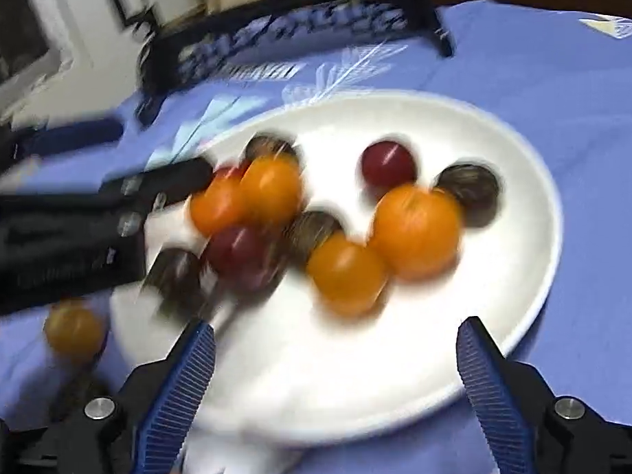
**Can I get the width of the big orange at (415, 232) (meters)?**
Around 0.045 meters across.

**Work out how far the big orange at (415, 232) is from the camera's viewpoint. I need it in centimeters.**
About 19.4 centimeters from the camera.

